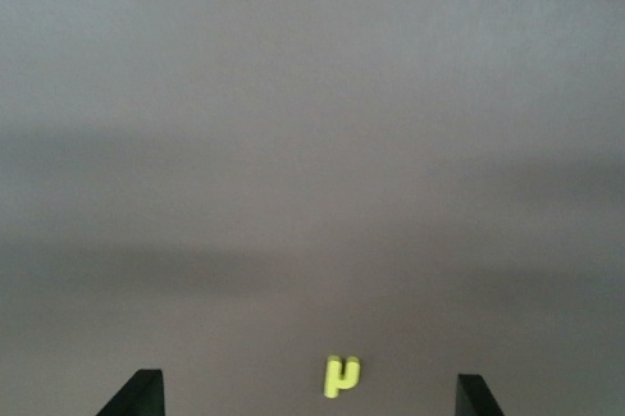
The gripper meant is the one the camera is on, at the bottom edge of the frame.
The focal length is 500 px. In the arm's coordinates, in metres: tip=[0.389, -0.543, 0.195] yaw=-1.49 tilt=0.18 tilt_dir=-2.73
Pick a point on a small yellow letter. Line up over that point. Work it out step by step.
Small yellow letter: at (341, 376)
Spot straight below the gripper: (310, 225)
Offset right in the image ≈ 0.019 m
Offset up in the image ≈ -0.125 m
Image right, in the arm's axes = (cos(yaw), sin(yaw)) = (cos(-1.49), sin(-1.49)) = (0.081, -0.997)
Image up, in the arm's axes = (-sin(yaw), cos(yaw)) = (0.997, 0.081)
Move = offset right × image right + offset up × image up = 0.019 × (0.081, -0.997) + (-0.125) × (0.997, 0.081) = (-0.123, -0.029) m
Goal = tip + move = (0.389, -0.543) + (-0.123, -0.029) = (0.266, -0.572) m
Length of the move = √((-0.123)² + (-0.029)²) = 0.126 m
Lined up before the move (within 0.02 m)? 0.126 ≥ 0.02, so no
